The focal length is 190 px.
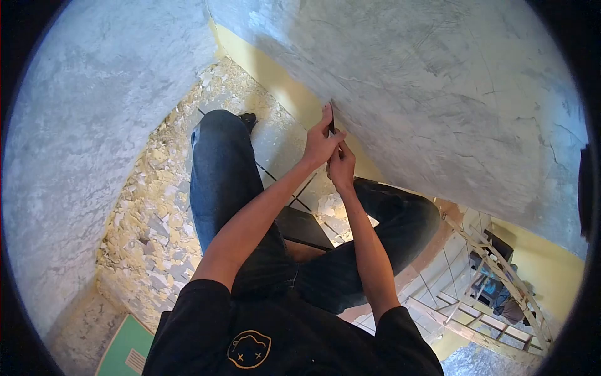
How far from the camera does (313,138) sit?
0.40 m

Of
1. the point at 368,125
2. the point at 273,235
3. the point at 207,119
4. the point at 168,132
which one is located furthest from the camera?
the point at 168,132

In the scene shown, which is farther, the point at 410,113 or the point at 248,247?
the point at 248,247

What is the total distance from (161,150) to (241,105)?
432 millimetres

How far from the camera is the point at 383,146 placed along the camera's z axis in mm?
386

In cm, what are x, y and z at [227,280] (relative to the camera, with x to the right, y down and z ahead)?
(-11.1, 13.7, 26.4)

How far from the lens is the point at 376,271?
363 millimetres

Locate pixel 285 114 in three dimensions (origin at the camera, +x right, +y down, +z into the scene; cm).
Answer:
(-5.4, -34.6, 80.7)

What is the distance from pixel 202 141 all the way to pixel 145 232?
90.7 cm

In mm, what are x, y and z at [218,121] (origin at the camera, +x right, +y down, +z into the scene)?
(-130, -116, 284)

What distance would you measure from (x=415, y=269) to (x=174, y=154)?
5.256 ft

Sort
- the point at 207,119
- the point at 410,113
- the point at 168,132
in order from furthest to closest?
the point at 168,132 > the point at 207,119 > the point at 410,113

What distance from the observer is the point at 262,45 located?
1.290ft

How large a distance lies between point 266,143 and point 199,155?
1.790 ft

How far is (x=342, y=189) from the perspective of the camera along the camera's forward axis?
0.42m

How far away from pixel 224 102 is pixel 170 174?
0.42 m

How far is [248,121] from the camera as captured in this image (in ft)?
2.58

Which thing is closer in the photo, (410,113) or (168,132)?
(410,113)

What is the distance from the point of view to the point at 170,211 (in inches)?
31.80

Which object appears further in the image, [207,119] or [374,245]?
[374,245]

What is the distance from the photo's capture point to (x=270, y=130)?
811 mm

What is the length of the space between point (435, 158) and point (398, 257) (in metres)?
0.30

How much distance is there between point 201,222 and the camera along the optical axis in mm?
327
